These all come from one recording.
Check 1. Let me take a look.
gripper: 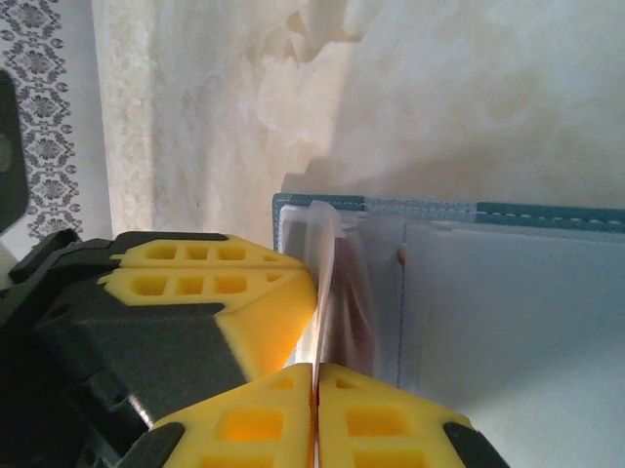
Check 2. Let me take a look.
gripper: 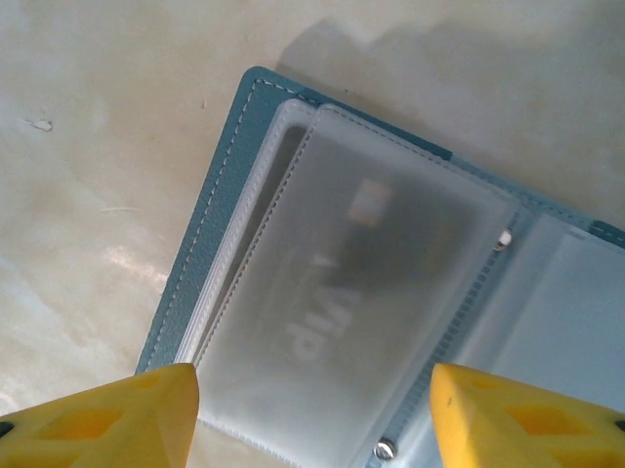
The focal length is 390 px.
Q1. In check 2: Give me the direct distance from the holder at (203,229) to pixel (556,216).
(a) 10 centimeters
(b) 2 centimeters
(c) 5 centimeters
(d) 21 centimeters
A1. (a)

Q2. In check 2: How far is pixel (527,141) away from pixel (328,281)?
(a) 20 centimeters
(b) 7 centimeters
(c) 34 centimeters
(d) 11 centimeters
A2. (b)

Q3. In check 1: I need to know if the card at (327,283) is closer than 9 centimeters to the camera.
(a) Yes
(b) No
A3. (b)

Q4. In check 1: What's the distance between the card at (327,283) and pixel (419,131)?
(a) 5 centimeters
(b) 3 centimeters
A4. (a)

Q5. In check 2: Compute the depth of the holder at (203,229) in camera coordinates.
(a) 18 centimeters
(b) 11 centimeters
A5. (b)

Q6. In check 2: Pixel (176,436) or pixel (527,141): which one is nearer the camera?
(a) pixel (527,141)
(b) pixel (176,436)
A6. (b)

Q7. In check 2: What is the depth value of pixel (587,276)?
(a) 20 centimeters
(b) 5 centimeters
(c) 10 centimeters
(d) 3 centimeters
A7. (c)

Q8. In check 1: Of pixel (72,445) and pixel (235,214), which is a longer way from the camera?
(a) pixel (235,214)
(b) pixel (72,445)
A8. (a)

